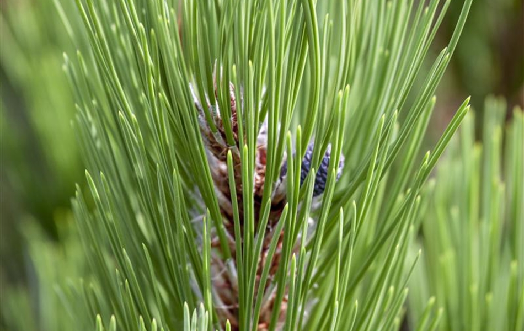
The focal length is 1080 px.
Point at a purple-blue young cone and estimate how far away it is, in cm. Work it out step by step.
Position in the image: (319, 172)
Opposite edges: (280, 172), (343, 167)
Size in pixels = sqrt((343 - 280)^2 + (172 - 167)^2) = 63 px
Real size ≈ 2.1 cm
Depth = focal length * real size / size in pixels = 1080 * 2.1 / 63 = 36.0 cm
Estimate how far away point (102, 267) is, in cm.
37.7
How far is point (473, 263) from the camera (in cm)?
45.3
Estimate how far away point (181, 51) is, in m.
0.347
